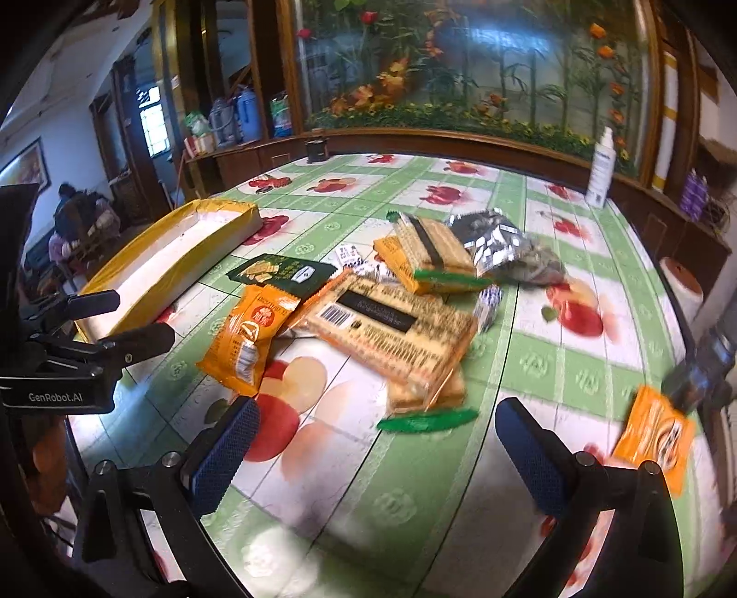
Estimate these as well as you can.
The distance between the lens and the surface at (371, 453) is 0.152 m.
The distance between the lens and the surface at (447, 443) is 0.153 m.
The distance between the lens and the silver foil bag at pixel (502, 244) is 0.212 m.
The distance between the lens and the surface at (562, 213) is 0.379 m.
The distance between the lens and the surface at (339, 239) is 0.326 m.
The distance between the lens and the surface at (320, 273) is 0.228 m.
